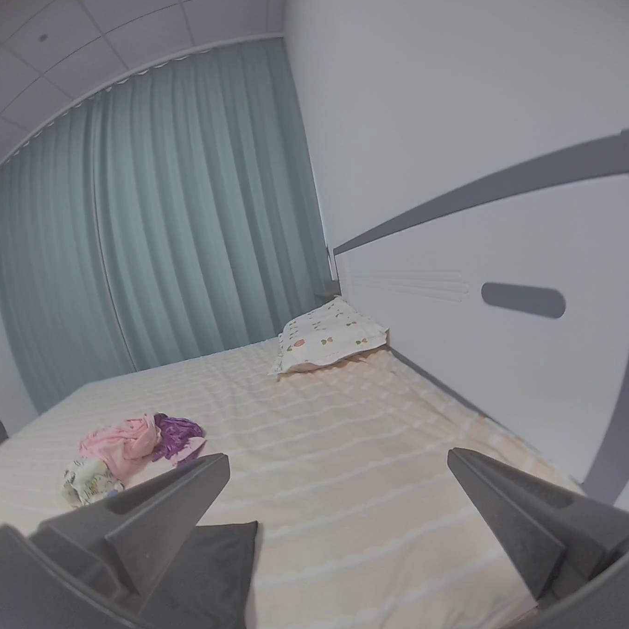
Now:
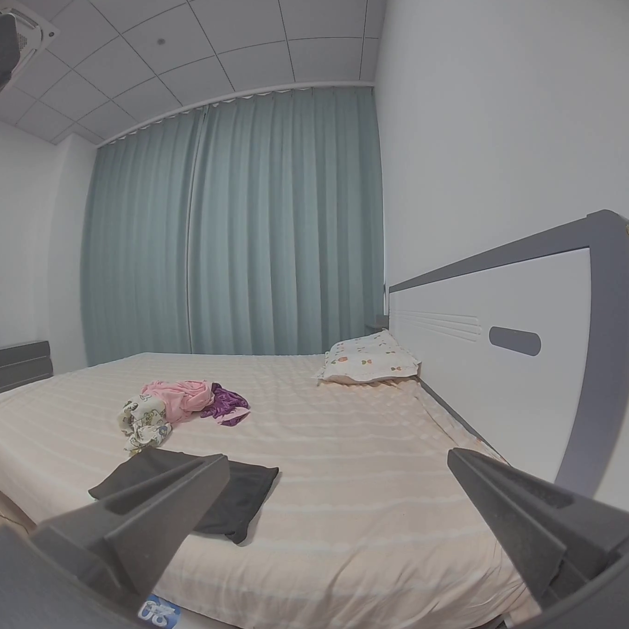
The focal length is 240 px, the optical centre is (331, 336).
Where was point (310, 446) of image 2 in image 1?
[288, 474]
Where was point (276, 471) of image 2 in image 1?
[255, 526]
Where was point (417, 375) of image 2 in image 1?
[387, 344]
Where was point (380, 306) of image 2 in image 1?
[327, 272]
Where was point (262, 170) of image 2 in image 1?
[169, 148]
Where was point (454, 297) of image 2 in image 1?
[419, 251]
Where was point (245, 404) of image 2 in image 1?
[199, 432]
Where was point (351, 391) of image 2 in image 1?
[317, 380]
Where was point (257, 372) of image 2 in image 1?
[207, 379]
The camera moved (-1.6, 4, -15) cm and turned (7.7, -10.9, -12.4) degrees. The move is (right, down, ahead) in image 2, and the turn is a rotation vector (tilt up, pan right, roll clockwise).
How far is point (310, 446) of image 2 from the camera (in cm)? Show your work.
In image 1: (288, 474)
Lens distortion: too large to triangulate
Estimated depth ≈ 54.6 cm
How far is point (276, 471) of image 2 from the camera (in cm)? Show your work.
In image 1: (255, 526)
Lens distortion: too large to triangulate
Estimated depth ≈ 43.9 cm
